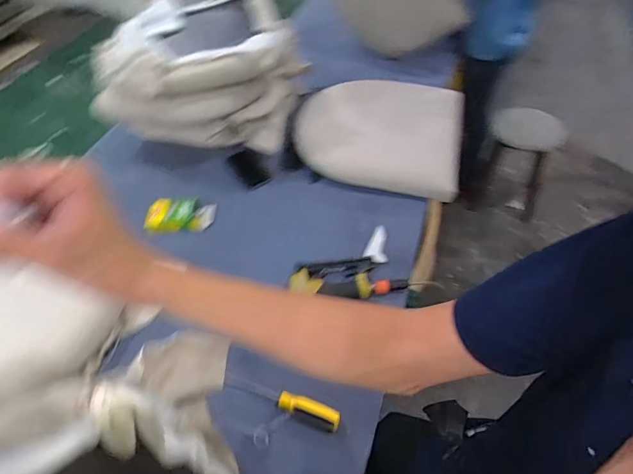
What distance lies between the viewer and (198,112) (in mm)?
1119

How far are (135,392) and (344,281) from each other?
486 mm

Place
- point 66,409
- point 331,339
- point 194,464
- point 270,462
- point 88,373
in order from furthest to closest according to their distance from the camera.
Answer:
point 88,373 > point 270,462 > point 194,464 > point 66,409 > point 331,339

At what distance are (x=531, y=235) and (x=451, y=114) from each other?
2.613ft

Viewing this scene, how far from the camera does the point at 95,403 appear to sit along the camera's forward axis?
0.482m

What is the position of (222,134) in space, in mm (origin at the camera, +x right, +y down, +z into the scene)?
(-264, -287, 1145)

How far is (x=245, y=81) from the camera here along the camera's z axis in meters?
1.023

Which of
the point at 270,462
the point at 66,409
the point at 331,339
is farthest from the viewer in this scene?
the point at 270,462

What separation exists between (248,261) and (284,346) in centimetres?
69.8

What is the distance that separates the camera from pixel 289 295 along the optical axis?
368mm

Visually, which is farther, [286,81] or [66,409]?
[286,81]

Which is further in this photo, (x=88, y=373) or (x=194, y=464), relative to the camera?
(x=88, y=373)

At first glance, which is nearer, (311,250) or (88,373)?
(88,373)

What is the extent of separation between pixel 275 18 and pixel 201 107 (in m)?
0.437

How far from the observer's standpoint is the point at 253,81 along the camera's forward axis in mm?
1035

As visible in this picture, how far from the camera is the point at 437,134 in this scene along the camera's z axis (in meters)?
1.301

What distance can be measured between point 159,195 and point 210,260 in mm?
324

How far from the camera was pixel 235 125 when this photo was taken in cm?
111.6

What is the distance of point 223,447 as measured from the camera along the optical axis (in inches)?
25.78

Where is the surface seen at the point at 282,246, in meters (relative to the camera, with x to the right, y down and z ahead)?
(-0.087, 0.024, 1.049)

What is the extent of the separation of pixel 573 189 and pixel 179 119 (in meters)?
1.625

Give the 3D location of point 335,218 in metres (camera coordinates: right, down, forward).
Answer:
(0.048, -0.046, 1.035)

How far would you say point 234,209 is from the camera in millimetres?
1078
